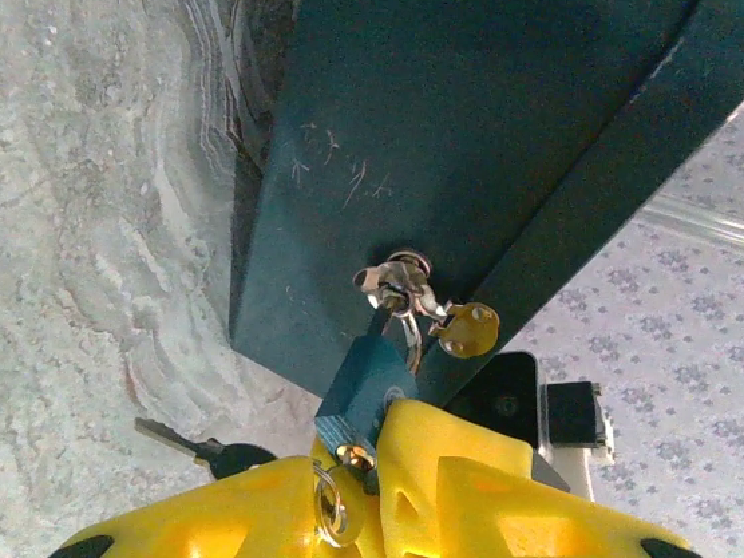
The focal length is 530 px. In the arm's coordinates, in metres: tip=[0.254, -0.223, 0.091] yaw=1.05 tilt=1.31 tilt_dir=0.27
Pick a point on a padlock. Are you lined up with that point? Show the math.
Padlock: at (364, 384)
Spot straight below the gripper: (369, 482)
Gap right in the picture: about 0.016 m
Gap up in the picture: about 0.000 m
Picture right, in the arm's axes = (cos(yaw), sin(yaw)) = (cos(1.05), sin(1.05)) = (0.498, 0.867)
Picture up, in the arm's axes = (-sin(yaw), cos(yaw)) = (-0.867, 0.498)
Move = gap right * picture right + gap up * picture up = 0.016 * (0.498, 0.867) + 0.000 * (-0.867, 0.498) = (0.008, 0.014) m
New position = tip + move = (0.254, -0.223) + (0.008, 0.014) = (0.262, -0.209) m
Length of the move = sqrt(0.008^2 + 0.014^2) = 0.016 m
Lined up (within 0.02 m)? 0.016 < 0.02, so yes
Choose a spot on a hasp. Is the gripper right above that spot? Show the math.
Hasp: at (395, 277)
Spot straight below the gripper: (369, 482)
Gap right in the picture: about 0.045 m
Gap up in the picture: about -0.016 m, after correcting for the viewing angle (in raw pixels, the point is above the landing spot)
Picture right, in the arm's axes = (cos(yaw), sin(yaw)) = (cos(1.05), sin(1.05)) = (0.498, 0.867)
Picture up, in the arm's axes = (-sin(yaw), cos(yaw)) = (-0.867, 0.498)
Move = gap right * picture right + gap up * picture up = 0.045 * (0.498, 0.867) + (-0.016) * (-0.867, 0.498) = (0.036, 0.031) m
New position = tip + move = (0.254, -0.223) + (0.036, 0.031) = (0.290, -0.192) m
Length of the move = sqrt(0.036^2 + 0.031^2) = 0.048 m
Lined up (within 0.02 m)? 0.048 >= 0.02, so no
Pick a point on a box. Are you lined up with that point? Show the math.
Box: at (469, 114)
Spot straight below the gripper: (369, 482)
Gap right in the picture: about 0.066 m
Gap up in the picture: about 0.019 m
Picture right, in the arm's axes = (cos(yaw), sin(yaw)) = (cos(1.05), sin(1.05)) = (0.498, 0.867)
Picture up, in the arm's axes = (-sin(yaw), cos(yaw)) = (-0.867, 0.498)
Move = gap right * picture right + gap up * picture up = 0.066 * (0.498, 0.867) + 0.019 * (-0.867, 0.498) = (0.016, 0.067) m
New position = tip + move = (0.254, -0.223) + (0.016, 0.067) = (0.270, -0.156) m
Length of the move = sqrt(0.016^2 + 0.067^2) = 0.069 m
Lined up (within 0.02 m)? 0.069 >= 0.02, so no
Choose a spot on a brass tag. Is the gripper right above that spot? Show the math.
Brass tag: at (469, 328)
Spot straight below the gripper: (369, 482)
Gap right in the picture: about 0.041 m
Gap up in the picture: about -0.024 m, after correcting for the viewing angle (in raw pixels, the point is above the landing spot)
Picture right, in the arm's axes = (cos(yaw), sin(yaw)) = (cos(1.05), sin(1.05)) = (0.498, 0.867)
Picture up, in the arm's axes = (-sin(yaw), cos(yaw)) = (-0.867, 0.498)
Move = gap right * picture right + gap up * picture up = 0.041 * (0.498, 0.867) + (-0.024) * (-0.867, 0.498) = (0.041, 0.024) m
New position = tip + move = (0.254, -0.223) + (0.041, 0.024) = (0.295, -0.199) m
Length of the move = sqrt(0.041^2 + 0.024^2) = 0.048 m
Lined up (within 0.02 m)? 0.048 >= 0.02, so no
